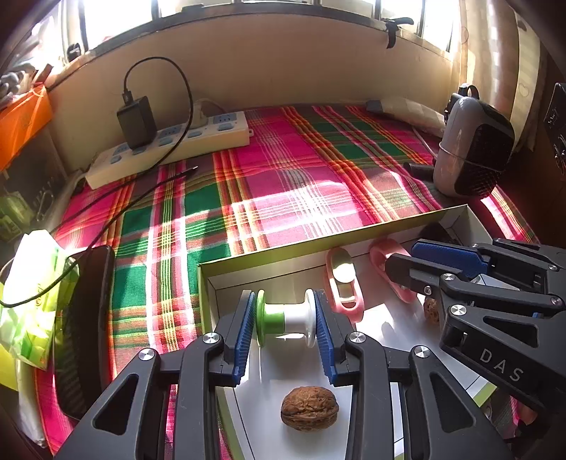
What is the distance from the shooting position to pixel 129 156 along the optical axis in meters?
0.224

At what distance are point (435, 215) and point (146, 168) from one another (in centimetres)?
33.1

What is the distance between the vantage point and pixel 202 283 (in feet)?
0.380

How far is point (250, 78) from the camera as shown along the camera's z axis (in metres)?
0.303

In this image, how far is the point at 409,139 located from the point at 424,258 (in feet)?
0.932

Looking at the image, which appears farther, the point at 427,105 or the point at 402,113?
the point at 427,105

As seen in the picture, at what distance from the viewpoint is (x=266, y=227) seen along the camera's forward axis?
0.588 feet

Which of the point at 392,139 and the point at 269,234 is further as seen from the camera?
the point at 392,139

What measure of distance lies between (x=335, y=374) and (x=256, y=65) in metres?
0.417

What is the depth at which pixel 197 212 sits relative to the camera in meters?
0.190

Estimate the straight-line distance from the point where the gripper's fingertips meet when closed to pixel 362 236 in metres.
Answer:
0.067

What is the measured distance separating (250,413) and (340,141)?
318mm

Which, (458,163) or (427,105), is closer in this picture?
(458,163)

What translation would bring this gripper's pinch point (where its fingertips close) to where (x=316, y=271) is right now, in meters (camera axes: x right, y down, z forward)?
(0.025, -0.013, 0.023)

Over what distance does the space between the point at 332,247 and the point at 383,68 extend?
1.485 ft

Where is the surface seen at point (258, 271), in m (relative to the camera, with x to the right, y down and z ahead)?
(-0.016, 0.020, 0.139)

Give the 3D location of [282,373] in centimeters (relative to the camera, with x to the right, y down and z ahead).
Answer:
(0.0, 7.9, 11.3)

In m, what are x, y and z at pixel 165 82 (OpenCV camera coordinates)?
(-0.195, -0.264, 0.253)

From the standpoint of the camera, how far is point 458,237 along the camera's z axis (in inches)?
6.79

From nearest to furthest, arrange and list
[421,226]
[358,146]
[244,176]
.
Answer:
1. [421,226]
2. [244,176]
3. [358,146]

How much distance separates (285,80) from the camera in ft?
1.055

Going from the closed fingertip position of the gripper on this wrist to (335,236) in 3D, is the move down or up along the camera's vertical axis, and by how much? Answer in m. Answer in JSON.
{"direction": "up", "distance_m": 0.037}

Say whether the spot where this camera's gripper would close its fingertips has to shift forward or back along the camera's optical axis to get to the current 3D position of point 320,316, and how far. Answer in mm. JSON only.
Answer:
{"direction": "back", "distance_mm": 37}

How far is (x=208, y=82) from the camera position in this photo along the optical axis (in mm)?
285

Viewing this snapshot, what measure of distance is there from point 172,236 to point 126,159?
6.32 inches

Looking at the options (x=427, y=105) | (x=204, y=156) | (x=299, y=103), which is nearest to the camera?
(x=204, y=156)

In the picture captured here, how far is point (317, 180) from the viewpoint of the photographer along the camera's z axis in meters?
0.214
